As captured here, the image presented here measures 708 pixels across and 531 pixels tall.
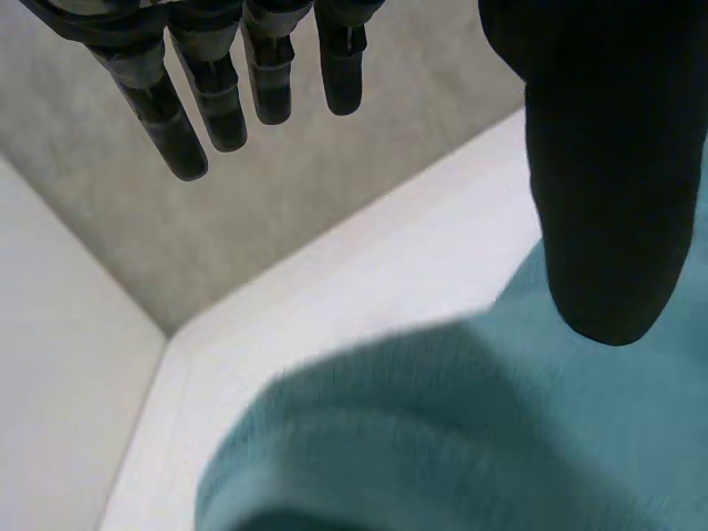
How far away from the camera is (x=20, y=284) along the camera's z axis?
465 mm

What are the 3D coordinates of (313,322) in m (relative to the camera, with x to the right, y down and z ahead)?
(-0.050, 0.064, 0.522)

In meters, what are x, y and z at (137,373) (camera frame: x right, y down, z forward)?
(-0.280, 0.134, 0.556)

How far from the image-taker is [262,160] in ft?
2.150

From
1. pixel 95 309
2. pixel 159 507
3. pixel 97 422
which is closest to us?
pixel 159 507

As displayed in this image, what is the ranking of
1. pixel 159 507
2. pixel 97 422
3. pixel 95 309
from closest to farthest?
1. pixel 159 507
2. pixel 97 422
3. pixel 95 309

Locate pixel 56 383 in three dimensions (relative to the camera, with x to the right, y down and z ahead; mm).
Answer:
(-297, 114, 428)

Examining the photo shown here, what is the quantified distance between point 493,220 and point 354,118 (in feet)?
0.942

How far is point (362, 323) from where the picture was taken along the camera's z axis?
1.552 feet

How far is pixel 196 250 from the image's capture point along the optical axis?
67.6cm

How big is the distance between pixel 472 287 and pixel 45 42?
0.610m

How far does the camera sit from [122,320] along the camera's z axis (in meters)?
0.599

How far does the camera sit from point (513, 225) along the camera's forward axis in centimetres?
47.9

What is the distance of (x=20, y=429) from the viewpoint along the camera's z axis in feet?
1.191

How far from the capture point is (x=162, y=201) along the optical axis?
0.643 meters

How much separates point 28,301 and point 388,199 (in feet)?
1.593

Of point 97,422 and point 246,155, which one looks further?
point 246,155

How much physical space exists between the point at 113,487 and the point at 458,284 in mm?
395

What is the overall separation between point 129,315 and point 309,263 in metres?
0.269

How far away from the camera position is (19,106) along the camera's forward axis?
56.7cm

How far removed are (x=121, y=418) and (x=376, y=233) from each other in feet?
1.274

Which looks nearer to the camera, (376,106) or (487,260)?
(487,260)
